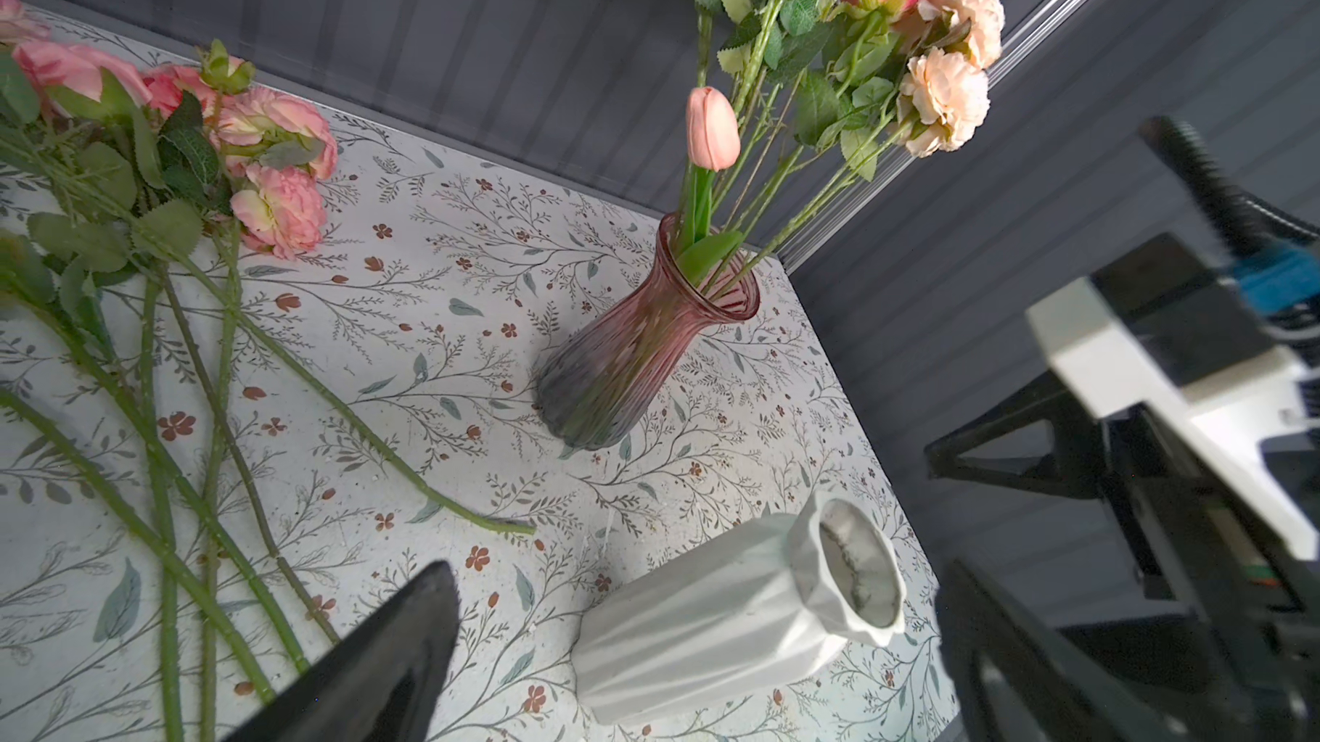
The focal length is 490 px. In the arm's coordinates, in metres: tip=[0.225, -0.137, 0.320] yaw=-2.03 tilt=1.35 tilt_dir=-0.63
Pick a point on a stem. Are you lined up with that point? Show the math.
Stem: pixel (152, 537)
Spot straight below the gripper: below the image
Offset right in the image ≈ -0.134 m
Offset up in the image ≈ 0.081 m
Image right, in the arm's axes = (cos(yaw), sin(yaw)) = (cos(-2.03), sin(-2.03)) = (-0.443, -0.896)
Image up, in the arm's axes = (-sin(yaw), cos(yaw)) = (0.896, -0.443)
Move = offset right × image right + offset up × image up = -0.134 × (-0.443, -0.896) + 0.081 × (0.896, -0.443) = (0.132, 0.084) m
Goal = tip + move = (0.225, -0.137) + (0.132, 0.084) = (0.357, -0.053) m
Length of the move = √(0.132² + 0.084²) = 0.156 m
Lined up (within 0.02 m)? 0.156 ≥ 0.02, so no
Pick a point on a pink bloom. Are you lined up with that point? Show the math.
Pink bloom: pixel (278, 208)
Spot straight below the gripper: below the image
Offset right in the image ≈ -0.192 m
Offset up in the image ≈ 0.288 m
Image right, in the arm's axes = (cos(yaw), sin(yaw)) = (cos(-2.03), sin(-2.03)) = (-0.443, -0.896)
Image up, in the arm's axes = (-sin(yaw), cos(yaw)) = (0.896, -0.443)
Move = offset right × image right + offset up × image up = -0.192 × (-0.443, -0.896) + 0.288 × (0.896, -0.443) = (0.343, 0.044) m
Goal = tip + move = (0.225, -0.137) + (0.343, 0.044) = (0.568, -0.093) m
Length of the move = √(0.343² + 0.044²) = 0.346 m
Lined up (within 0.02 m)? 0.346 ≥ 0.02, so no
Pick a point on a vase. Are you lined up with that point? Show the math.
Vase: pixel (602, 381)
Spot straight below the gripper: below the image
Offset right in the image ≈ 0.069 m
Offset up in the image ≈ 0.227 m
Image right, in the arm's axes = (cos(yaw), sin(yaw)) = (cos(-2.03), sin(-2.03)) = (-0.443, -0.896)
Image up, in the arm's axes = (-sin(yaw), cos(yaw)) = (0.896, -0.443)
Move = offset right × image right + offset up × image up = 0.069 × (-0.443, -0.896) + 0.227 × (0.896, -0.443) = (0.173, -0.162) m
Goal = tip + move = (0.225, -0.137) + (0.173, -0.162) = (0.398, -0.299) m
Length of the move = √(0.173² + (-0.162)²) = 0.237 m
Lined up (within 0.02 m)? 0.237 ≥ 0.02, so no
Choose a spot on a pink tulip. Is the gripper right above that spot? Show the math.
Pink tulip: pixel (713, 130)
Spot straight below the gripper: below the image
Offset right in the image ≈ 0.025 m
Offset up in the image ≈ 0.249 m
Image right, in the arm's axes = (cos(yaw), sin(yaw)) = (cos(-2.03), sin(-2.03)) = (-0.443, -0.896)
Image up, in the arm's axes = (-sin(yaw), cos(yaw)) = (0.896, -0.443)
Move = offset right × image right + offset up × image up = 0.025 × (-0.443, -0.896) + 0.249 × (0.896, -0.443) = (0.212, -0.133) m
Goal = tip + move = (0.225, -0.137) + (0.212, -0.133) = (0.437, -0.270) m
Length of the move = √(0.212² + (-0.133)²) = 0.250 m
Lined up (within 0.02 m)? 0.250 ≥ 0.02, so no
